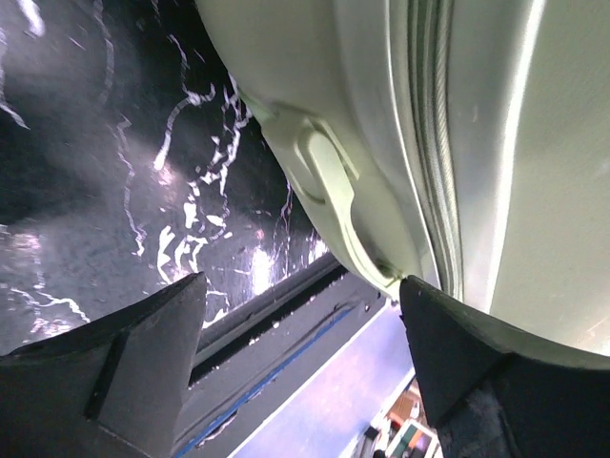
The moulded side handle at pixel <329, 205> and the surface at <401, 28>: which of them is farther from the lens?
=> The moulded side handle at pixel <329, 205> is the more distant one.
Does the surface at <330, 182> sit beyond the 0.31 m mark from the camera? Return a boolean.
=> False
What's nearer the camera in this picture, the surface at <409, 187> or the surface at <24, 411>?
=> I'd say the surface at <24, 411>.
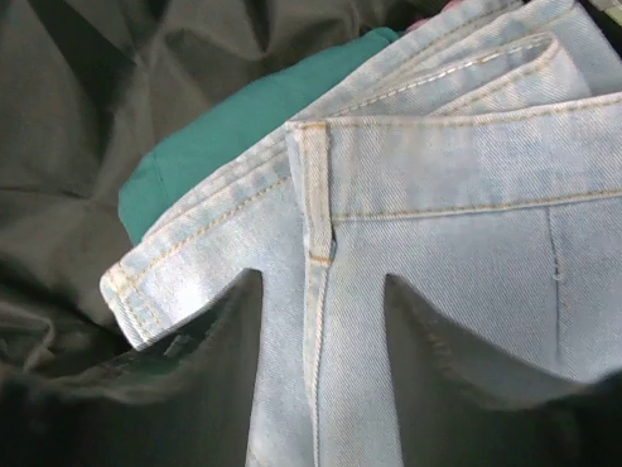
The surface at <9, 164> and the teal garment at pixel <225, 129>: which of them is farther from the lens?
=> The surface at <9, 164> is the more distant one.
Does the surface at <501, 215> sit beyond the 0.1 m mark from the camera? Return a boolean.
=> True
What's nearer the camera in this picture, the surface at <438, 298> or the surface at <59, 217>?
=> I'd say the surface at <438, 298>.
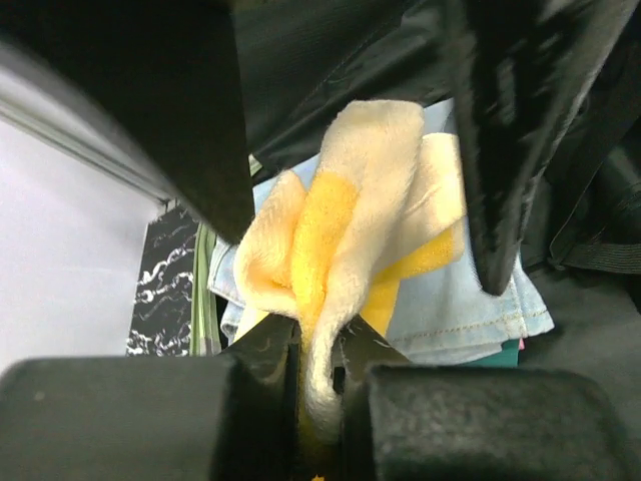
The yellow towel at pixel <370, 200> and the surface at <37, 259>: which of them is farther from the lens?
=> The surface at <37, 259> is the more distant one.
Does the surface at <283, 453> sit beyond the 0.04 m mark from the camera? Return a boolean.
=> True
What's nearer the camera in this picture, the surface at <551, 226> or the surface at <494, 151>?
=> I'd say the surface at <494, 151>.
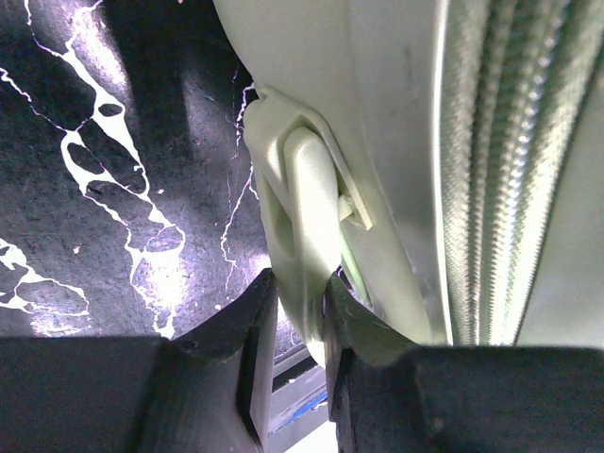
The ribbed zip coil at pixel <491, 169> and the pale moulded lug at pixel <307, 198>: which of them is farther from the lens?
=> The pale moulded lug is the more distant one.
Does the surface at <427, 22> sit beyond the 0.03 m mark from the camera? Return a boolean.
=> True
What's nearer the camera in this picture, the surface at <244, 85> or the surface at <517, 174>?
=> I'd say the surface at <517, 174>.
